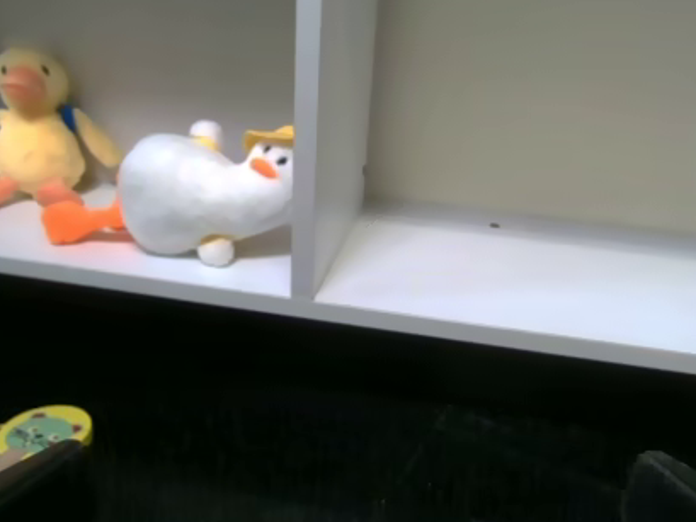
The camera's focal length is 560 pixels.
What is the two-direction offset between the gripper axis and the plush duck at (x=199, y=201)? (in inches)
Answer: Left 4.0 inches, then down 1.6 inches.
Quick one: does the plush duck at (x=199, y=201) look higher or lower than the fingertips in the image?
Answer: Higher.
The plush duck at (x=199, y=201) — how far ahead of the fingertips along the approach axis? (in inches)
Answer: 9.7 inches.
